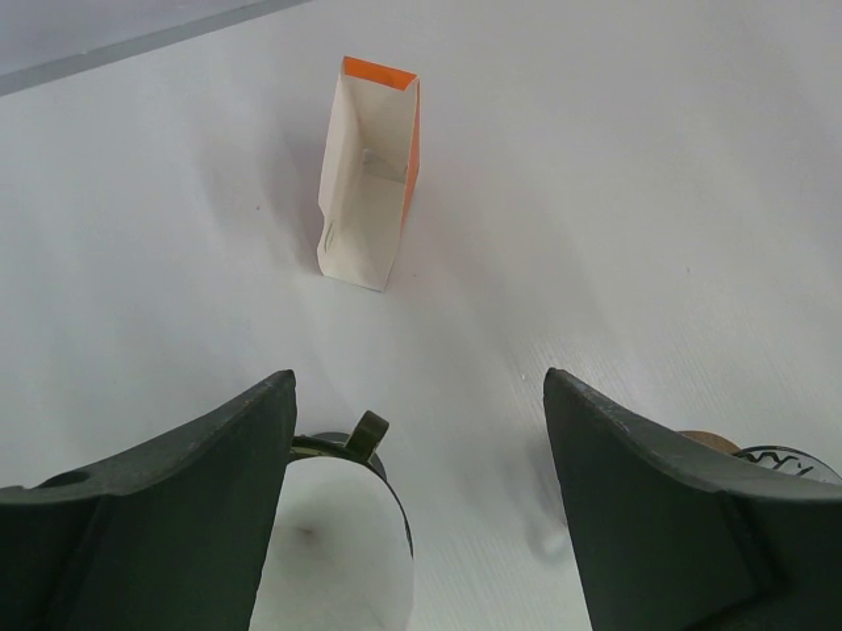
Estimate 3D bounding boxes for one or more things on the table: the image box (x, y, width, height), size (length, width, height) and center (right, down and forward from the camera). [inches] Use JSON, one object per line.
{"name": "orange and white box", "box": [317, 58, 103, 233], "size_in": [4.6, 2.5, 5.2], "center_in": [-1.6, -3.8, 15.7]}

